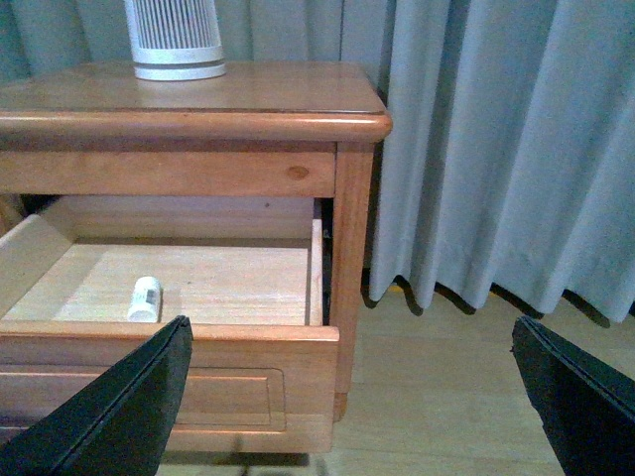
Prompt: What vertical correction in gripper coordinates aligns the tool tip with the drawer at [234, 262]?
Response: 212 mm down

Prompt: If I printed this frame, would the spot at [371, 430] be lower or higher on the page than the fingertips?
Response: lower

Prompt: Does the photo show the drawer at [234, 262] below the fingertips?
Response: no

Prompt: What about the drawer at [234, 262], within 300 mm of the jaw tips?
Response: no

